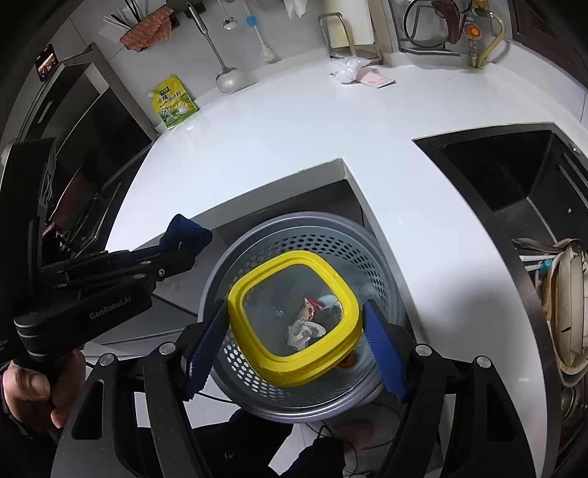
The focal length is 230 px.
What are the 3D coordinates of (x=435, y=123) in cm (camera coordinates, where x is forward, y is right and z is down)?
(23.4, 19.6, -17.8)

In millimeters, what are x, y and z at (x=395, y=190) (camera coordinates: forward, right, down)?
(201, 98, -59)

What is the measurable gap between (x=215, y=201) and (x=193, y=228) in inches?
5.03

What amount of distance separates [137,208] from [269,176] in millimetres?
309

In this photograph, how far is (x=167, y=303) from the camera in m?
0.520

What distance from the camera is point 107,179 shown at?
2.121 ft

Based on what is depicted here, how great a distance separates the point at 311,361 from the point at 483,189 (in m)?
0.232

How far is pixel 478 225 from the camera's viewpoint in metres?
0.153

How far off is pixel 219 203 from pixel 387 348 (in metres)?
0.257

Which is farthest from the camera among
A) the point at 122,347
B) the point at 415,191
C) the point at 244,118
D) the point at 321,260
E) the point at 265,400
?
the point at 122,347

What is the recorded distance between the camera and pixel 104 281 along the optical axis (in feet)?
0.296

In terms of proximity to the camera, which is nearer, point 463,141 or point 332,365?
point 332,365

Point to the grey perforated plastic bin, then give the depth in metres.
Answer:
(375, 253), 0.247 metres

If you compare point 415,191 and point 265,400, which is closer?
point 415,191

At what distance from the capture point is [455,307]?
13.3cm

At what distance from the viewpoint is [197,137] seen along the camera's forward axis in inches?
17.57

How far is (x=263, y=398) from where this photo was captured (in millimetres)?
229

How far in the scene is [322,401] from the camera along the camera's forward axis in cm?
20.4

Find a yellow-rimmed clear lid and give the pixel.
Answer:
(294, 316)
